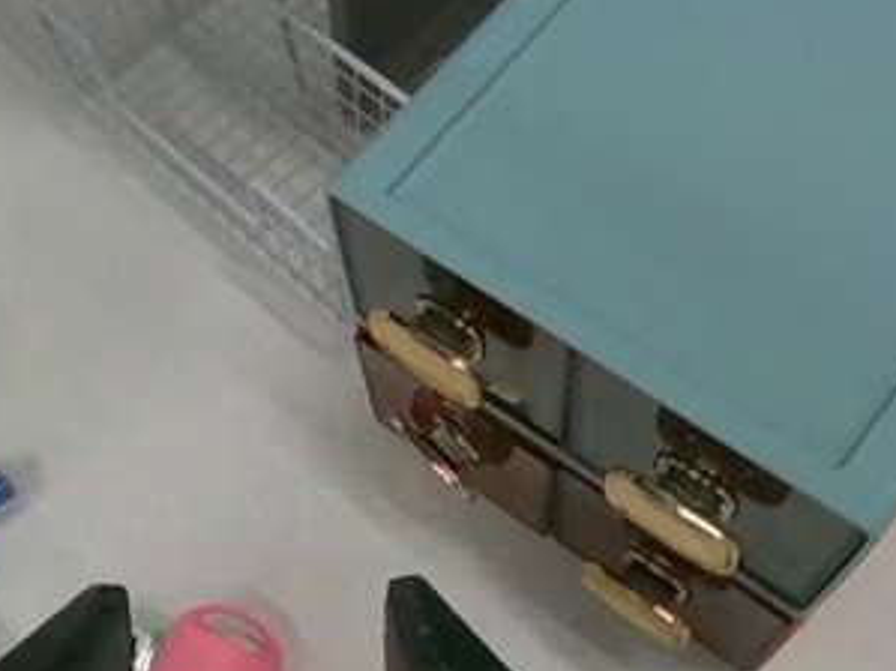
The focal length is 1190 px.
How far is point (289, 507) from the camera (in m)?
0.45
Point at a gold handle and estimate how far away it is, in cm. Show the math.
Position in the image: (657, 513)
Edge pixels: (607, 482), (739, 565)
Apparent size = √((739 - 607)² + (565 - 482)²) = 156 px
True size ≈ 3.8 cm
Distance from the camera = focal length · true size / apparent size = 1190 · 3.8 / 156 = 29.0 cm
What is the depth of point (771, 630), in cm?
34.4
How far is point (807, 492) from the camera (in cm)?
26.7
